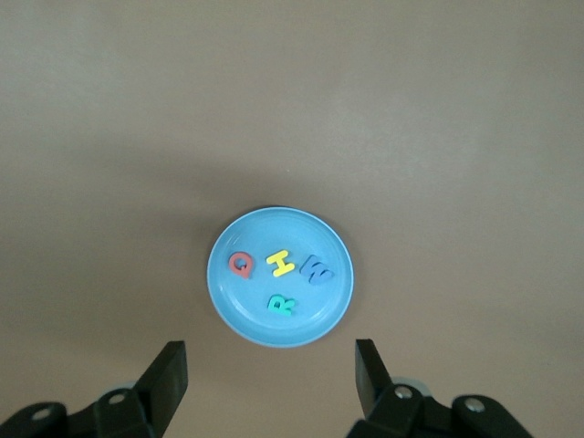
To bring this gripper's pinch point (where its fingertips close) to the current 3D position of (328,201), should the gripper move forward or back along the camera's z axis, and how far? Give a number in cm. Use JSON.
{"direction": "forward", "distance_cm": 31.1}

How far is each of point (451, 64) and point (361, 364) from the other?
16.74 inches

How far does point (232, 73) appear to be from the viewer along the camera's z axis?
45.3 centimetres

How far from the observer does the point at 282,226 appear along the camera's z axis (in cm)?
48.1

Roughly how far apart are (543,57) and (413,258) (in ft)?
0.959

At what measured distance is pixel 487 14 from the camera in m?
0.423

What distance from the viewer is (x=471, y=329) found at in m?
0.493

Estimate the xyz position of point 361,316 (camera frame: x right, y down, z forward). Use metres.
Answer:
(0.096, 0.136, 0.499)

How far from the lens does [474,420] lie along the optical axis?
0.094 meters

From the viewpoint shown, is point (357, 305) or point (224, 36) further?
point (357, 305)

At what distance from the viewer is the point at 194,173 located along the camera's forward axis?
48.0 centimetres

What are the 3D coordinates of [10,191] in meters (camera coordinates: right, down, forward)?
(-0.406, -0.042, 0.501)

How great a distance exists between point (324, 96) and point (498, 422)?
41.7 centimetres

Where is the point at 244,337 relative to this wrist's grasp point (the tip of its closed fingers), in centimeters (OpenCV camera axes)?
(-6.3, 11.2, 35.4)

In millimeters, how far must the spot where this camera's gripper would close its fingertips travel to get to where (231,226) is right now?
314

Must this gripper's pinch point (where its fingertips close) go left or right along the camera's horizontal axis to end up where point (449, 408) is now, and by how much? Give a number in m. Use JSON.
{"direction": "right", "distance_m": 0.059}

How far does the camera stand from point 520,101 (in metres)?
0.437

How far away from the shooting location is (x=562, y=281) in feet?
1.549

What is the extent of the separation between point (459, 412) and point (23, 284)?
2.050ft

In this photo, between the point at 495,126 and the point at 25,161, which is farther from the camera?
the point at 25,161

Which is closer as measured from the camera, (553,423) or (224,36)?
(224,36)

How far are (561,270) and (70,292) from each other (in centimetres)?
69.6

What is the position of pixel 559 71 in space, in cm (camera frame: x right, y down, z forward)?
(32.5, -18.2, 42.8)

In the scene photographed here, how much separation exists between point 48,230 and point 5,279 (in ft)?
0.362

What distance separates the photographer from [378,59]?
43.9 centimetres
